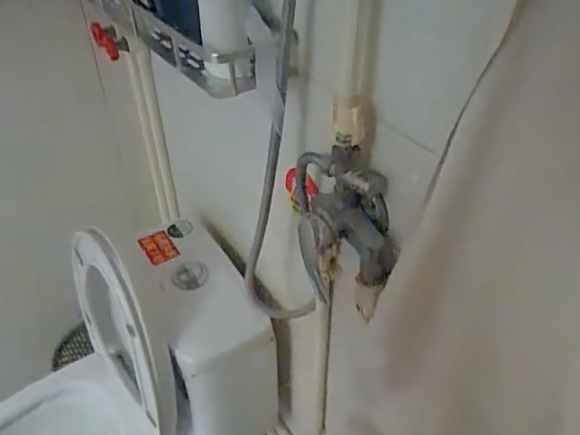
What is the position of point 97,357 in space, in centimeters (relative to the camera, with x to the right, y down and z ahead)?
(-41.0, 29.9, 112.3)

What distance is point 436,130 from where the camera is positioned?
21.68 inches

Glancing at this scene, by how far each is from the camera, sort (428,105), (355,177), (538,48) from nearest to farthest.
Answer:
(538,48) < (428,105) < (355,177)

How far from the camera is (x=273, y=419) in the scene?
3.550 feet

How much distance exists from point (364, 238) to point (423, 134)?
14.6 centimetres

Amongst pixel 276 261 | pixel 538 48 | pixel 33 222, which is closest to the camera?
pixel 538 48

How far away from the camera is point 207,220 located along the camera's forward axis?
1027 millimetres

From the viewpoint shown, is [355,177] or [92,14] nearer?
[355,177]

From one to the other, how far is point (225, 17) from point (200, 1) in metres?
0.037

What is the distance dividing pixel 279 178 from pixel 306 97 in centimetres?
12.9

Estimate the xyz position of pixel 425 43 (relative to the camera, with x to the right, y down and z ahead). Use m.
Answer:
(0.131, -0.168, 0.507)

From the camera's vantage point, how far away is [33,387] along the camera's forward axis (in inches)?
45.03

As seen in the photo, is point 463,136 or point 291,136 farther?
point 291,136

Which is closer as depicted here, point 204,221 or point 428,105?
point 428,105

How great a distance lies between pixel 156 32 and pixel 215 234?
0.449 meters

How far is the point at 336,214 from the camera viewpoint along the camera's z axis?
623 millimetres

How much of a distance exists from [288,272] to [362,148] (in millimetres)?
379

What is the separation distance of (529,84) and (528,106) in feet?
0.066

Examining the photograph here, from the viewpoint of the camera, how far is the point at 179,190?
995mm

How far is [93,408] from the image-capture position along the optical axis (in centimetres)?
111.8

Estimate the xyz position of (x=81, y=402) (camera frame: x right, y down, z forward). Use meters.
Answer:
(-0.444, 0.395, 1.122)

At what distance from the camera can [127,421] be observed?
1096 millimetres

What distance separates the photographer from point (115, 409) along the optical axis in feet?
3.624
